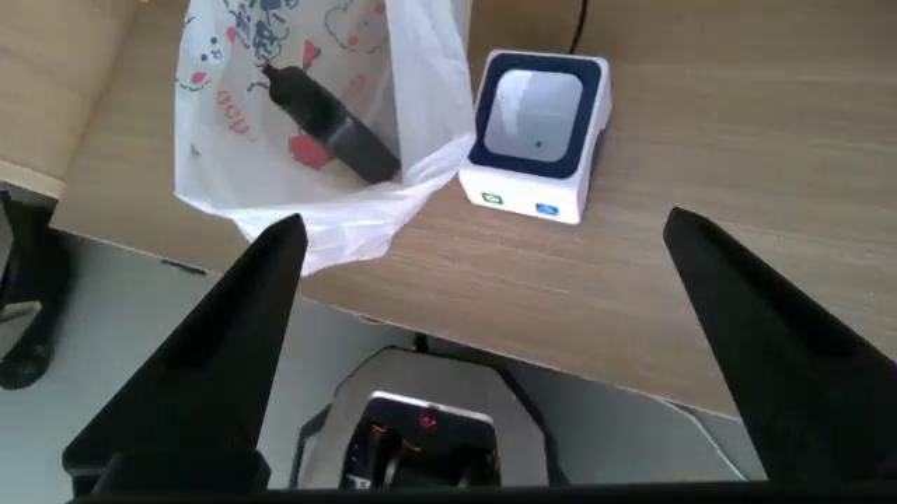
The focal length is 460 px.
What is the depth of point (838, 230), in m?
0.319
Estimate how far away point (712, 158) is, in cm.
35.5
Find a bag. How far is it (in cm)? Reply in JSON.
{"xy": [400, 32], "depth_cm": 33.7}
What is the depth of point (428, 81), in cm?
31.7
